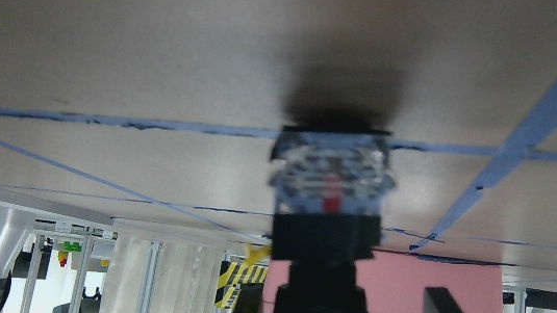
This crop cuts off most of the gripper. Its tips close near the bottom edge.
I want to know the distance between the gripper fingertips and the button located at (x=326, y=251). Measured from the fingertips, the button located at (x=326, y=251) is 2.4 cm away.
